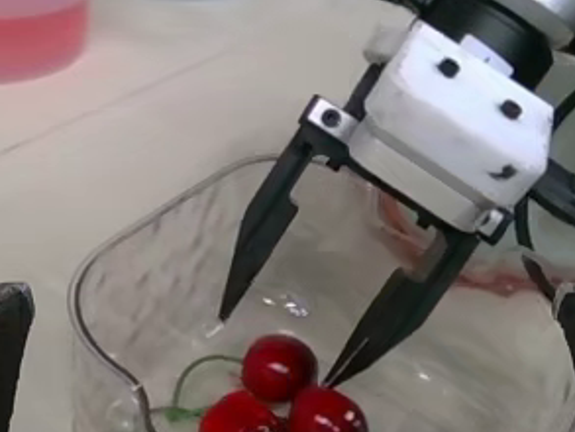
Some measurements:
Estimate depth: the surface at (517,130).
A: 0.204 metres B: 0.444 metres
A
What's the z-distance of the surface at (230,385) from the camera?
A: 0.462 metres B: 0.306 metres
B
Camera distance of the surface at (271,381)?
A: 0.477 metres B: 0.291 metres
B
